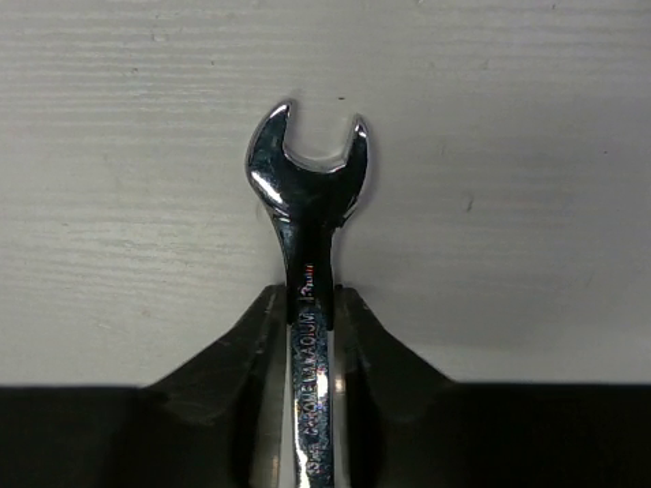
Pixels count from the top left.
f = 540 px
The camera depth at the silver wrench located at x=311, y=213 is 13.5 cm.
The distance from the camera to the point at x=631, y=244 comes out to 14.0 cm.
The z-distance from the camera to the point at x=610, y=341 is 15.2 cm.
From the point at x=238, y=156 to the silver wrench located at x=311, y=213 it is 2.4 cm.
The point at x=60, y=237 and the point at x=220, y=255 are 4.4 cm apart.
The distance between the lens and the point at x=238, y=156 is 13.4 cm.
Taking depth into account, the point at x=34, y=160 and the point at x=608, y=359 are 16.5 cm apart.
